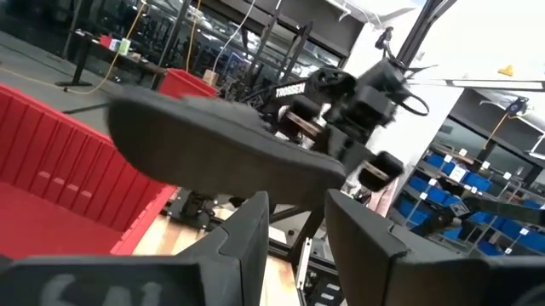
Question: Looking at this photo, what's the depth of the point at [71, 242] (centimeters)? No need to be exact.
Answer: 57

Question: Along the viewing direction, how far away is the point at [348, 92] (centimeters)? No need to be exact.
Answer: 47

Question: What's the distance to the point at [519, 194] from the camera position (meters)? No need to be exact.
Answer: 5.23

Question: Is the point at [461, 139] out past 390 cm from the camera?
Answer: Yes

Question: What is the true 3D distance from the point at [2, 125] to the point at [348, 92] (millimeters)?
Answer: 712

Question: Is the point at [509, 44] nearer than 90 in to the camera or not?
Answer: No

